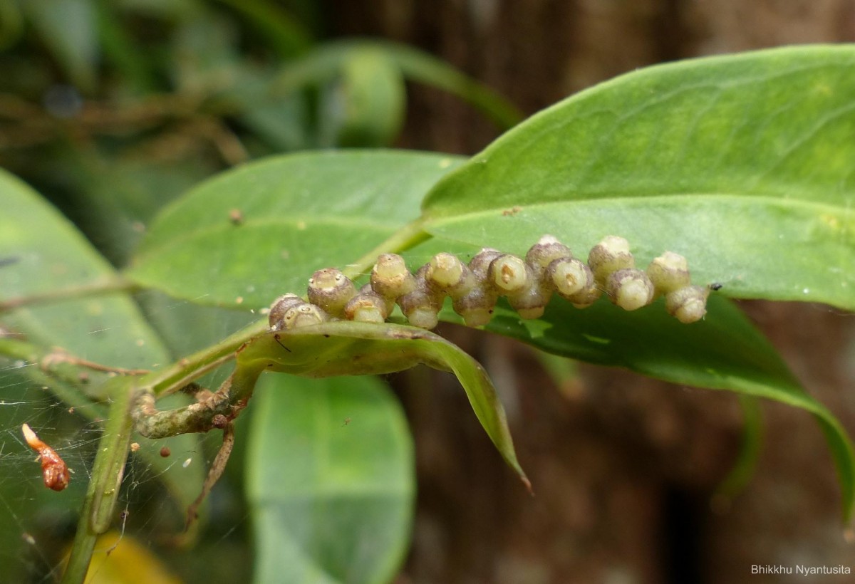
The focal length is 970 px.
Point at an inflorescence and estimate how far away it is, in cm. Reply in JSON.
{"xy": [494, 283], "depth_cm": 8.8}
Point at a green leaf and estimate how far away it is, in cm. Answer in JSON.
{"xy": [281, 222], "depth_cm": 12.0}
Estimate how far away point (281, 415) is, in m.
0.153
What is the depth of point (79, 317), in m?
0.136
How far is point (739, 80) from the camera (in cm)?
9.8
